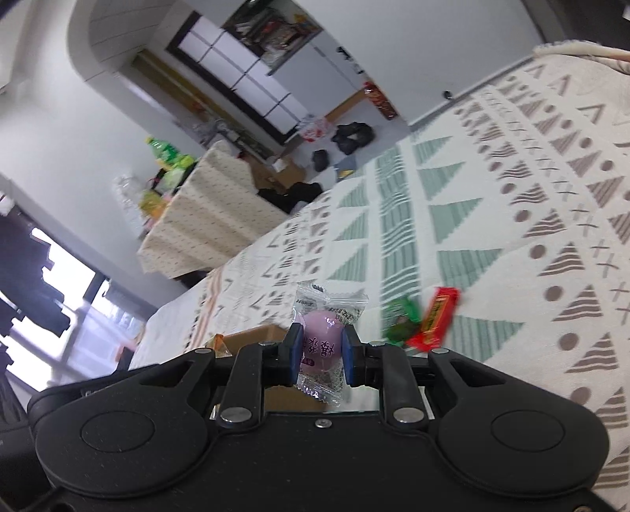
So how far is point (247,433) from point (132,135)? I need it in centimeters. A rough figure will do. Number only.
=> 196
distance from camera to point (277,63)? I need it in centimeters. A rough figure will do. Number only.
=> 212
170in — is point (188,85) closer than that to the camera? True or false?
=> true
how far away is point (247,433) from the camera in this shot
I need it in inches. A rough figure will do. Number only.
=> 2
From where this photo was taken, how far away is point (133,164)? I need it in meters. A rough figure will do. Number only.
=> 1.56
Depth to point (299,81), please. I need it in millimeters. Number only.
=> 2230
